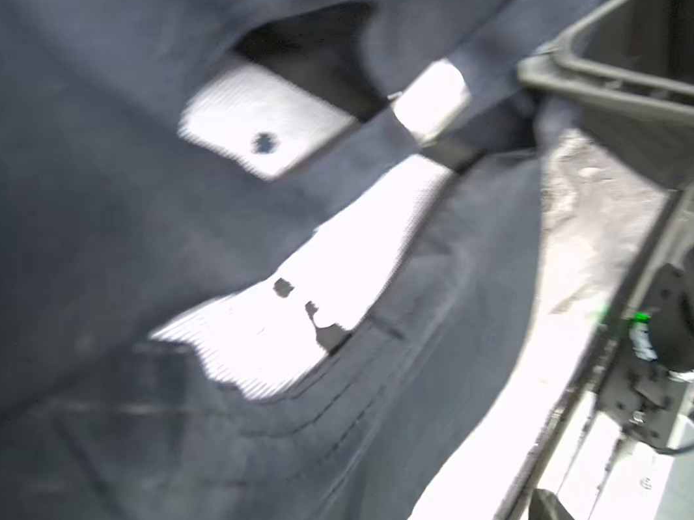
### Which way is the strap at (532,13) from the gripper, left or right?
Right.

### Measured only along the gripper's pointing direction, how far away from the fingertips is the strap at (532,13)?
9.2 centimeters.

